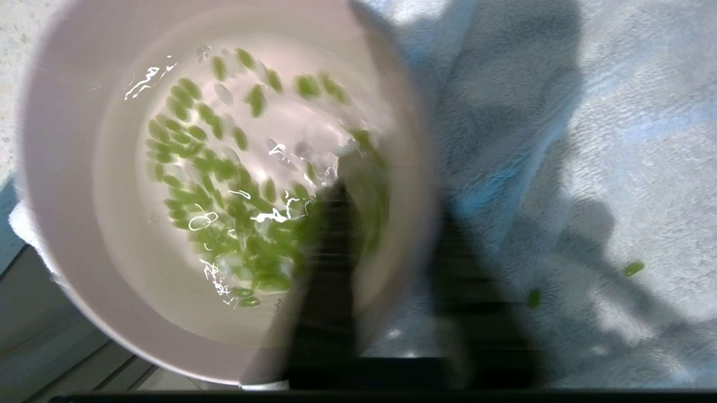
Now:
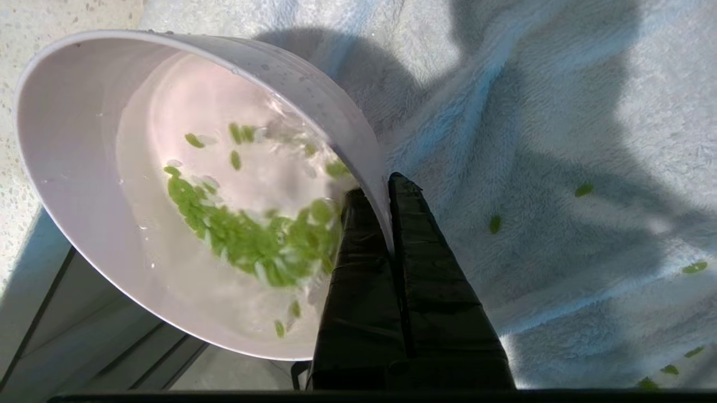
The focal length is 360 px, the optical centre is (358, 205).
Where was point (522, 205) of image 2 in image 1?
[566, 280]
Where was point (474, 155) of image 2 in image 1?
[521, 222]
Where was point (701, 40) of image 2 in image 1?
out of view
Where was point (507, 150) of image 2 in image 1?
[556, 220]
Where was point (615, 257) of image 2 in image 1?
[657, 343]
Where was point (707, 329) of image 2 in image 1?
out of view
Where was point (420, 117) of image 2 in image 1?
[468, 175]
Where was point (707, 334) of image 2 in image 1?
out of view
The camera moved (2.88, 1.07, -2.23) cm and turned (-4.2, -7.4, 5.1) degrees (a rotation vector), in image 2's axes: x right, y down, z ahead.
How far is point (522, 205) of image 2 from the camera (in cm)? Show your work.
Same point in image 1: (566, 280)
Lens distortion: small
With the camera's turn undone = (566, 280) rotated by (4.2, 7.4, -5.1) degrees = (636, 236)
Parallax in x = 636 - 522 = 114 px
Pixels from centre = 636 - 358 = 278 px
Depth = (focal length · move right - pixels from centre · move ahead) / parallax = (360 · 2.88 - 278 · (-2.23)) / 114 = (1036.8 - (-619.94)) / 114 = 1656.74 / 114 = 14.5 cm
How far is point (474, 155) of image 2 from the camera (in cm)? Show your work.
Same point in image 1: (521, 222)
Lens distortion: small
With the camera's turn undone = (521, 222) rotated by (4.2, 7.4, -5.1) degrees = (581, 178)
Parallax in x = 581 - 474 = 107 px
Pixels from centre = 581 - 358 = 223 px
Depth = (focal length · move right - pixels from centre · move ahead) / parallax = (360 · 2.88 - 223 · (-2.23)) / 107 = (1036.8 - (-497.29)) / 107 = 1534.09 / 107 = 14.3 cm
